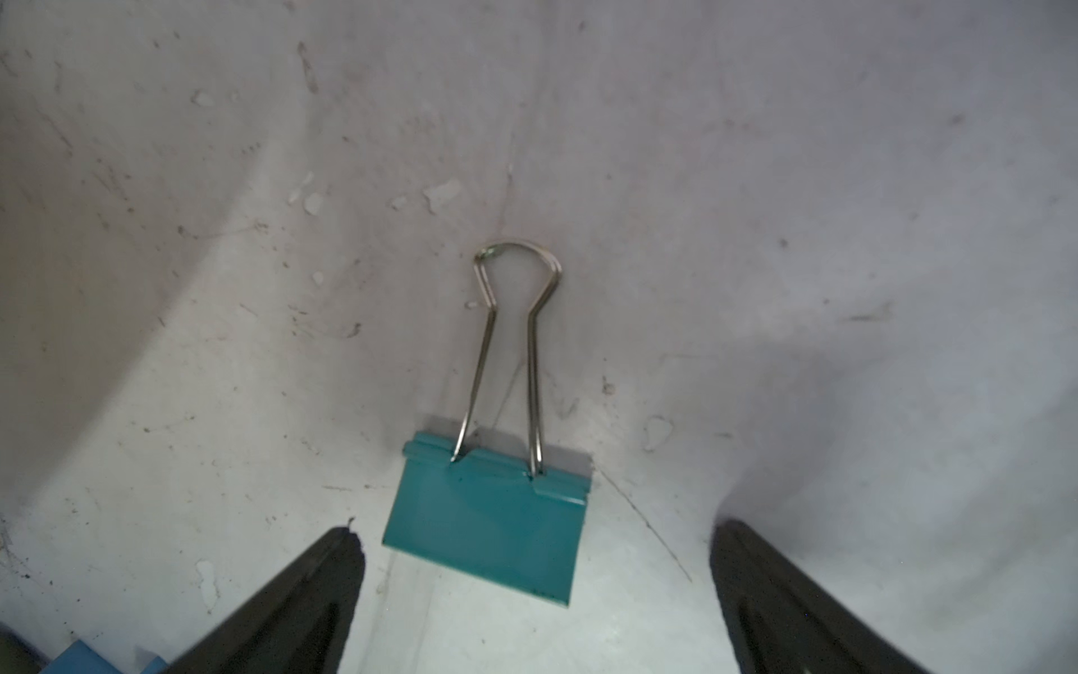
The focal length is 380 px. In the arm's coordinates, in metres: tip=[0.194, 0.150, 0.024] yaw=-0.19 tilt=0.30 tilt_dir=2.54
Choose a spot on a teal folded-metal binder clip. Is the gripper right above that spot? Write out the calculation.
Teal folded-metal binder clip: pixel (490, 520)
Where the gripper would land: (534, 545)
Offset right in the picture ~ -0.013 m
Offset up in the picture ~ 0.003 m
Picture right, in the arm's axes = (cos(yaw), sin(yaw)) = (cos(-0.19), sin(-0.19)) = (0.982, -0.189)
Picture up, in the arm's axes = (-sin(yaw), cos(yaw)) = (0.189, 0.982)
Move = offset right * picture right + offset up * picture up = -0.013 * (0.982, -0.189) + 0.003 * (0.189, 0.982) = (-0.012, 0.005) m
Target = tip + move = (0.194, 0.150) + (-0.012, 0.005) = (0.182, 0.155) m
Length of the move = sqrt((-0.012)**2 + 0.005**2) = 0.013 m
Lined up (within 0.02 m)? 0.013 < 0.02, so yes
